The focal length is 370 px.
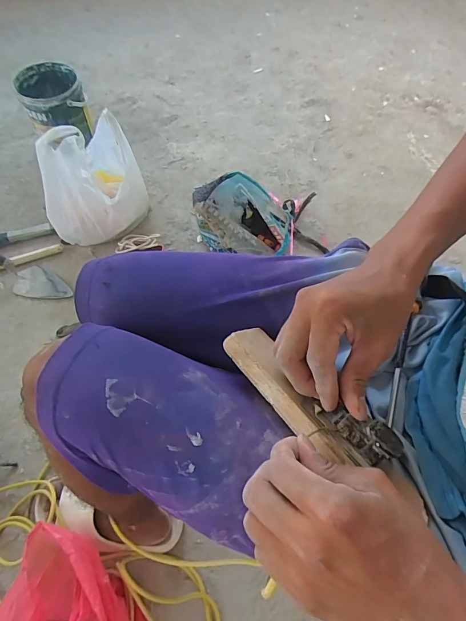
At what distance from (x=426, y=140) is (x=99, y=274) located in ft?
4.287

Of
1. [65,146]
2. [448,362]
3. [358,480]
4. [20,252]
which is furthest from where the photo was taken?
[20,252]

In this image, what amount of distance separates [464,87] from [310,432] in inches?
67.03

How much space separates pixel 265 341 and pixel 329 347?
9.3 cm

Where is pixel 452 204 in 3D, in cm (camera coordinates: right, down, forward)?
(17.7, -8.6, 29.4)

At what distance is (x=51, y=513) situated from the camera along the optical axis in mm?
642

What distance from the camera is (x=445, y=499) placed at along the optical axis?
27.8 centimetres

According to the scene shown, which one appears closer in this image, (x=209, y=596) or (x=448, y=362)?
(x=448, y=362)

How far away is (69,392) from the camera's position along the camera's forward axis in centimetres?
28.8

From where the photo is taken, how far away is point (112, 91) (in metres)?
1.240

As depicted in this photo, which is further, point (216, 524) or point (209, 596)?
point (209, 596)

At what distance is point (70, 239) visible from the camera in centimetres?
93.9

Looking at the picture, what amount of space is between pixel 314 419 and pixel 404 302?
0.110 metres

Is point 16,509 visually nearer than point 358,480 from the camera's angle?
No

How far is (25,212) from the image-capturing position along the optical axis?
3.319 ft

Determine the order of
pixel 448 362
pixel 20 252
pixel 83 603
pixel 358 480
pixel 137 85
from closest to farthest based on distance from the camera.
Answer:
1. pixel 358 480
2. pixel 448 362
3. pixel 83 603
4. pixel 20 252
5. pixel 137 85

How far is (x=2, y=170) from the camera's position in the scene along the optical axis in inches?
42.01

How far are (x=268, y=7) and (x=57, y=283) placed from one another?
4.805 feet

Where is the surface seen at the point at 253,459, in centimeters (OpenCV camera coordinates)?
(1.5, 11.2, 27.6)

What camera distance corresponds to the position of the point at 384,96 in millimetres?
1354

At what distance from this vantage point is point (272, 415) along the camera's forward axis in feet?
0.985

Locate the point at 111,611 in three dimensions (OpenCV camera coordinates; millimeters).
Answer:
(-181, 447, 543)

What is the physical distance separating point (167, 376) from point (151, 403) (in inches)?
1.08
